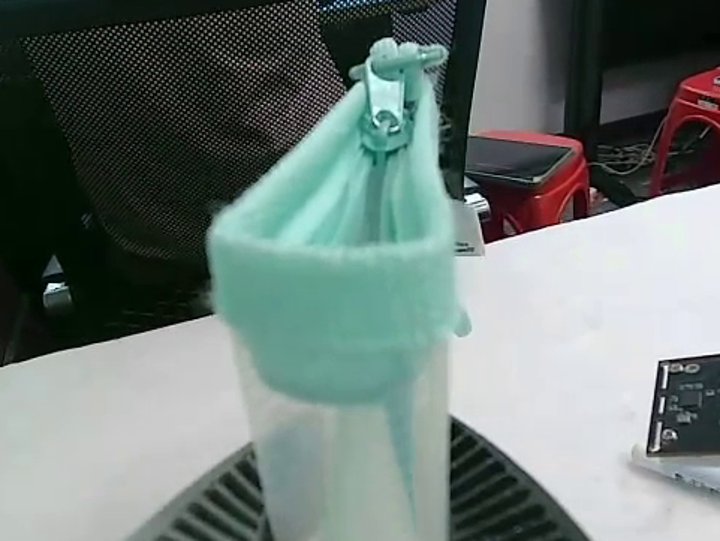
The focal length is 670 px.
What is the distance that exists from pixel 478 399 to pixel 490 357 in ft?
0.103

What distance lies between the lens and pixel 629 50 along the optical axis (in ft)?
6.859

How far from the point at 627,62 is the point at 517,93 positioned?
14.31 inches

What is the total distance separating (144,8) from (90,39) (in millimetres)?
59

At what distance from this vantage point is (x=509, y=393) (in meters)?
0.337

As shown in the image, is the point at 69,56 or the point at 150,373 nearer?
the point at 150,373

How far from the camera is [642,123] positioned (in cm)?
217.4

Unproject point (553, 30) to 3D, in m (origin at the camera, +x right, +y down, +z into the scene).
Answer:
(0.626, -0.775, 2.220)

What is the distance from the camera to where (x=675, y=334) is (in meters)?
0.352

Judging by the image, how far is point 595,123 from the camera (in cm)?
216.6

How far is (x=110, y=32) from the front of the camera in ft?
1.963

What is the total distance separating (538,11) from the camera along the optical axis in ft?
7.176

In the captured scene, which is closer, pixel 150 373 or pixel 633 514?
pixel 633 514

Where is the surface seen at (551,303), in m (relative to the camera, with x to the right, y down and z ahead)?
(0.111, 0.019, 0.389)

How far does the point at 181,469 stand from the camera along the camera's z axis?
1.041 feet

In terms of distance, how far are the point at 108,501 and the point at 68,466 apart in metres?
0.036
